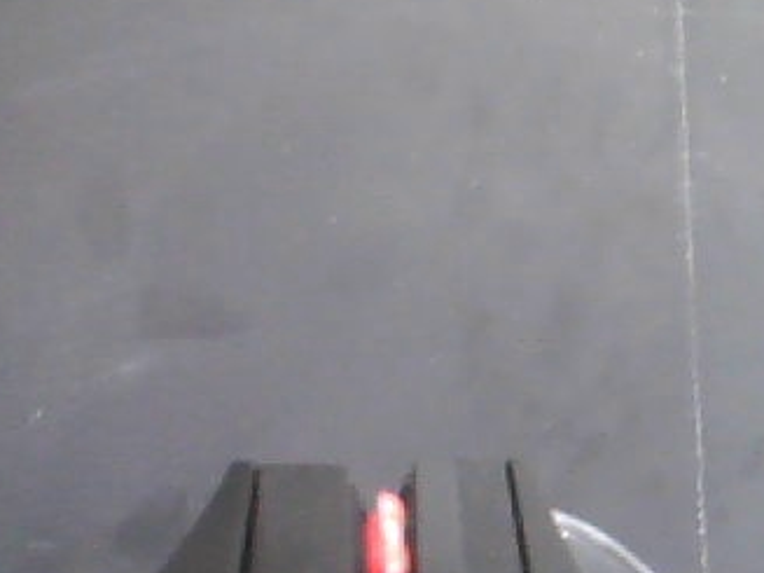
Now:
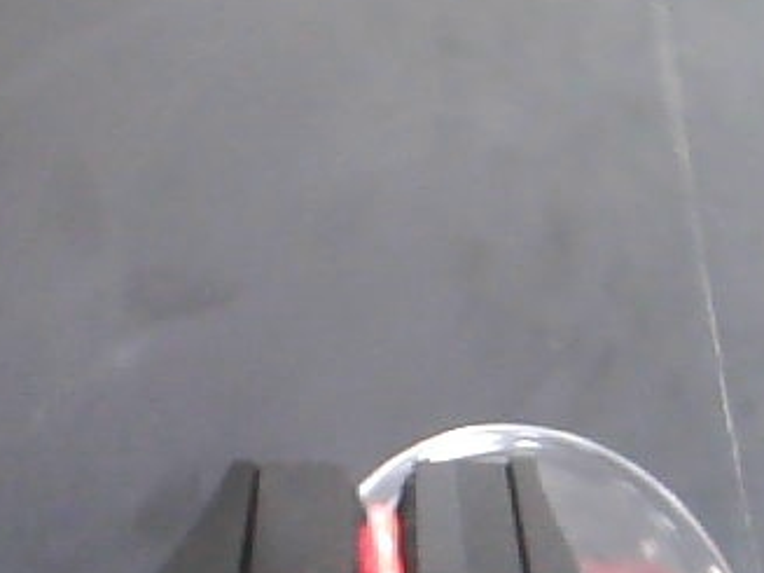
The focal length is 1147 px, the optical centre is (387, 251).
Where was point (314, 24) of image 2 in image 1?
[356, 72]
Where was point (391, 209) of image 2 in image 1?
[407, 265]
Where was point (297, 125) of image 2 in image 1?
[328, 167]
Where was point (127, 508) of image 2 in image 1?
[113, 522]
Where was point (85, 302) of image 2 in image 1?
[99, 308]
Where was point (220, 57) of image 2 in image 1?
[262, 88]
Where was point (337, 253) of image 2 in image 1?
[350, 300]
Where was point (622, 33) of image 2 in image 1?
[645, 132]
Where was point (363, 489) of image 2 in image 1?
hidden
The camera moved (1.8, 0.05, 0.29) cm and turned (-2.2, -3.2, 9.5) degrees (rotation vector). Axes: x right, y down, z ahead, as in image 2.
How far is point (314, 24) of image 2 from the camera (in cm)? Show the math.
Same point in image 1: (356, 72)
Lens distortion: small
Without the rotation = (356, 72) rotated by (2.2, 3.2, -9.5) degrees = (387, 29)
Parallax in x = 387 − 314 = 73 px
Pixels from centre = 387 − 387 = 0 px
Depth = (focal length × move right − pixels from centre × move ahead) / parallax = (1147 × 1.8 − 0 × 0.29) / 73 = (2064.6 − 0) / 73 = 2064.6 / 73 = 28.3 cm
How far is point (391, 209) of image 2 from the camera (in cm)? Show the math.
Same point in image 1: (407, 265)
Lens distortion: small
Without the rotation = (407, 265) rotated by (2.2, 3.2, -9.5) degrees = (469, 212)
Parallax in x = 469 − 391 = 78 px
Pixels from centre = 469 − 387 = 82 px
Depth = (focal length × move right − pixels from centre × move ahead) / parallax = (1147 × 1.8 − 82 × 0.29) / 78 = (2064.6 − 23.78) / 78 = 2040.82 / 78 = 26.2 cm
